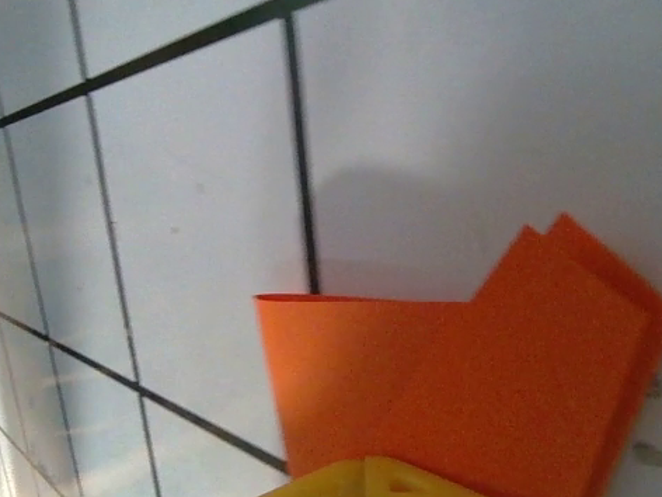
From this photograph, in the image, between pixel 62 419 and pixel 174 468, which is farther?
pixel 62 419

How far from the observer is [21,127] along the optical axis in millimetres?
232

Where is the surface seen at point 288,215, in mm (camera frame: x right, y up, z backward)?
(-9, 7, -114)

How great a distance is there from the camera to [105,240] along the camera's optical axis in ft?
0.62

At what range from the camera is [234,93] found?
0.12 meters

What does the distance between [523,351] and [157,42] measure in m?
0.11

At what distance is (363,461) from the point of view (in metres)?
0.09

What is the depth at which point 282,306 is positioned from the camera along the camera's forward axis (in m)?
0.10

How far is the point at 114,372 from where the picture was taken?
0.21 meters

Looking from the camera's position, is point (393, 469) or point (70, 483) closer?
point (393, 469)

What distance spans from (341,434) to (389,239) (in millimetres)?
37

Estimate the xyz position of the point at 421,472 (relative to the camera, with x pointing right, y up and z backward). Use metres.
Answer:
(0.013, -0.033, -0.080)

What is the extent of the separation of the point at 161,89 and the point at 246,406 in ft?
0.27

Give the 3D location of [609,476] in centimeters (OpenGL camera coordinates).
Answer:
(3.7, -3.1, -7.1)

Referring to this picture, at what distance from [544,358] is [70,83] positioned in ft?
0.57

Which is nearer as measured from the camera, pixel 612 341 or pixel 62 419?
pixel 612 341

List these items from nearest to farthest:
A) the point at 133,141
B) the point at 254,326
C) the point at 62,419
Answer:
the point at 254,326 < the point at 133,141 < the point at 62,419

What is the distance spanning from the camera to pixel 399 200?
0.09m

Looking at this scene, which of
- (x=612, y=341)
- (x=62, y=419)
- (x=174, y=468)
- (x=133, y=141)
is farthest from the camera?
(x=62, y=419)

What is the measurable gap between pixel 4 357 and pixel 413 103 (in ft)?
1.15

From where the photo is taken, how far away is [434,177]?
0.281ft

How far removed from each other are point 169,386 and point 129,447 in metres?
0.06

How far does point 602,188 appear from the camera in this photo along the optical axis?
0.221 feet
